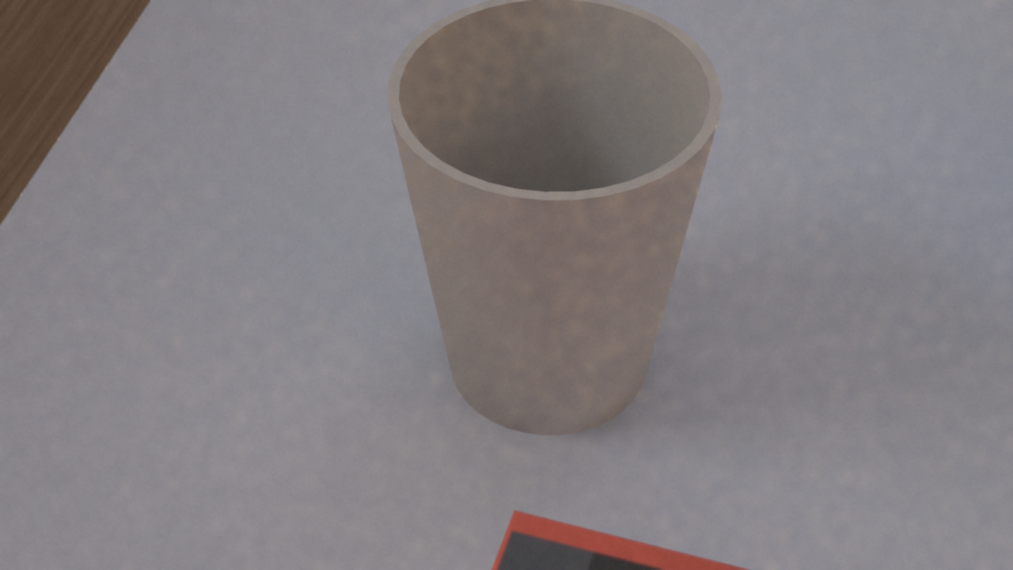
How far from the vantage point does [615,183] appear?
448mm

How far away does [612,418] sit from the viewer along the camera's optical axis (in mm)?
447

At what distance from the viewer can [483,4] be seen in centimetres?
41.7

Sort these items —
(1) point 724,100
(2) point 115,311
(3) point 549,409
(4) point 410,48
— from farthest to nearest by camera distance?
(1) point 724,100, (2) point 115,311, (3) point 549,409, (4) point 410,48

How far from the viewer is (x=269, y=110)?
0.548 meters

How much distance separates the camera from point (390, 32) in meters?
0.581

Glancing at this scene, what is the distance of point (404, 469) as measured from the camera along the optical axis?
1.423ft

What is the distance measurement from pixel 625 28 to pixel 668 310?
0.100 m

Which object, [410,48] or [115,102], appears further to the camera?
[115,102]

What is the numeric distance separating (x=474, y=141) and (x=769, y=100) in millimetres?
155

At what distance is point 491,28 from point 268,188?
13.0cm

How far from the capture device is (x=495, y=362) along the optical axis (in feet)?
1.378

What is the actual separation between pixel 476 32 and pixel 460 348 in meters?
0.087

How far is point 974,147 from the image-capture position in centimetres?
53.2

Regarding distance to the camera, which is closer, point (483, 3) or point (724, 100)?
point (483, 3)

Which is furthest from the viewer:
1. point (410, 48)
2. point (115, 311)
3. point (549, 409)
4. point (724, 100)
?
point (724, 100)

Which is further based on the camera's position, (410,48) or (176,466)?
(176,466)

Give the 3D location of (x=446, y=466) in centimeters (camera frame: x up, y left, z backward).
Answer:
(-5.1, 1.7, -43.4)

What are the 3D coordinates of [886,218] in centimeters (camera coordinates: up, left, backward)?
(2.2, -12.6, -50.7)

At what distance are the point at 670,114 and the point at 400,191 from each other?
129 mm

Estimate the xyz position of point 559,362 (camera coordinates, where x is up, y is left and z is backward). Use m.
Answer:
(-0.021, -0.014, -0.413)

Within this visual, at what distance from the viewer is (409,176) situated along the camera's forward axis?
0.388m

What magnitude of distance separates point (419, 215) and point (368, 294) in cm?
9.0
